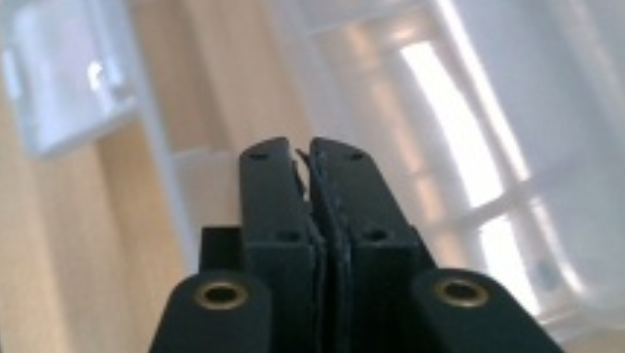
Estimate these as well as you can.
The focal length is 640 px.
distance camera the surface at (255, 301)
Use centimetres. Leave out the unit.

6.7

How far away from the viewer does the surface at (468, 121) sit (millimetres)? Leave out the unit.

253

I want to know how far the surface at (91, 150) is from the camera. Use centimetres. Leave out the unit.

28.5

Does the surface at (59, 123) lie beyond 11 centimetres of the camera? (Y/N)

Y

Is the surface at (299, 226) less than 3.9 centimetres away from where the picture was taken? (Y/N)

N

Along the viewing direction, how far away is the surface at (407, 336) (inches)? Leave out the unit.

2.7

